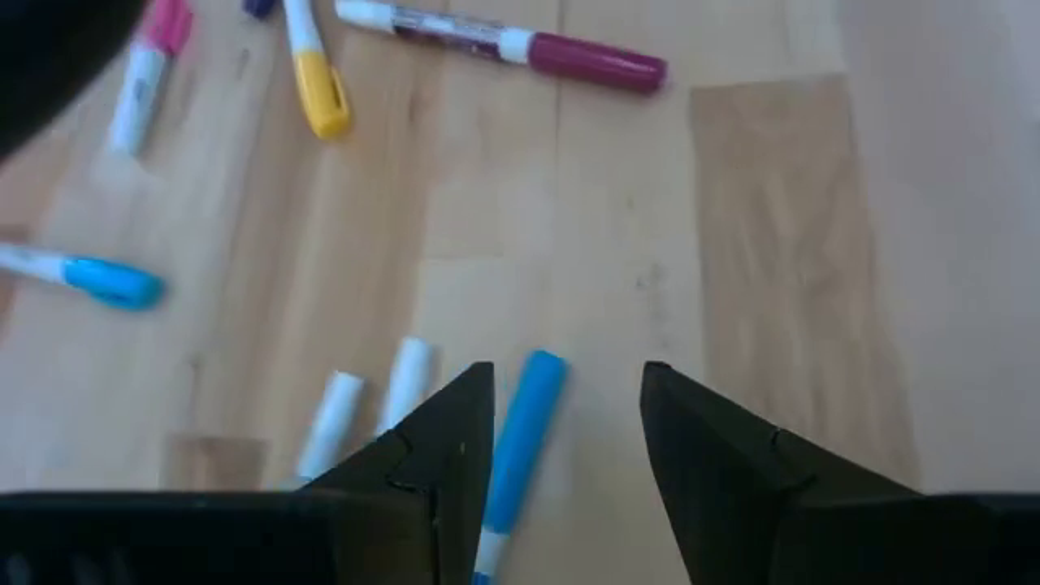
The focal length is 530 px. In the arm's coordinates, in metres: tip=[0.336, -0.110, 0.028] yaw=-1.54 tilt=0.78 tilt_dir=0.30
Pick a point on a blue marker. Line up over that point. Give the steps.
Blue marker: pixel (524, 426)
Spot straight below the gripper: (596, 419)
Gap right in the picture ≈ -0.019 m
Gap up in the picture ≈ -0.002 m
Picture right, in the arm's axes = (cos(yaw), sin(yaw)) = (cos(-1.54), sin(-1.54)) = (0.031, -1.000)
Picture up, in the arm's axes = (-sin(yaw), cos(yaw)) = (1.000, 0.031)
Move = gap right × picture right + gap up × picture up = -0.019 × (0.031, -1.000) + (-0.002) × (1.000, 0.031) = (-0.003, 0.019) m
Target = tip + move = (0.336, -0.110) + (-0.003, 0.019) = (0.333, -0.091) m
Length of the move = √((-0.003)² + 0.019²) = 0.019 m
Already lined up (within 0.02 m)? 0.019 < 0.02, so yes
